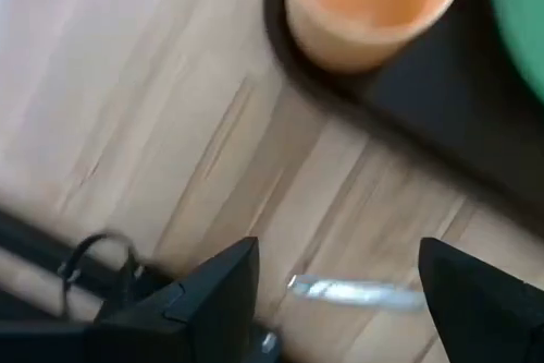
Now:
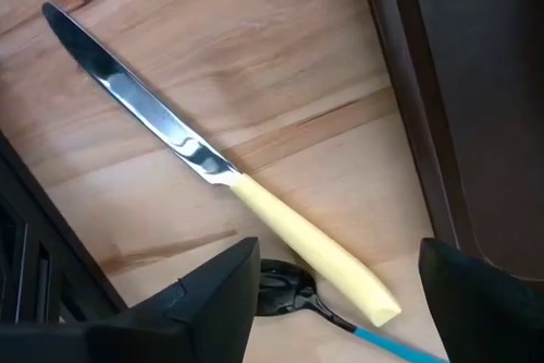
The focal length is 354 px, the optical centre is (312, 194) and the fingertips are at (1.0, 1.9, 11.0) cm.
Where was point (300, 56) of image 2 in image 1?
[415, 217]
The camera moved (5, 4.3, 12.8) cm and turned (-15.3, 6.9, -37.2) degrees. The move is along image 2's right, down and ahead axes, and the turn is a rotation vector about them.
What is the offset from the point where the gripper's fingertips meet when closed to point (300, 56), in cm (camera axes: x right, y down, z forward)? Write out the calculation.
Same point in image 1: (415, 217)
Lens distortion: small
Corrected for the turn = (415, 217) rotated by (15.3, -6.9, 37.2) degrees = (368, 172)
Disparity in y = 172 − 56 = 116 px
Pixels from centre = 172 − 194 = -22 px
Depth = (focal length × move down − pixels from centre × move ahead) / disparity = (354 × 4.3 − (-22) × 12.8) / 116 = (1522.2 − (-281.6)) / 116 = 1803.8 / 116 = 15.5 cm
Right of the camera = (x − centre x) × depth / focal length = (300 − 312) × 15.5 / 354 = -0.5 cm
Down from the camera = (y − centre y) × depth / focal length = (56 − 194) × 15.5 / 354 = -6.0 cm
Offset = (right, down, depth) − fingertips = (-0.5, -6.0, 15.5) − (1.0, 1.9, 11.0) = (-1.5, -7.9, 4.5) cm
Would the fingertips close on that exact spot? no
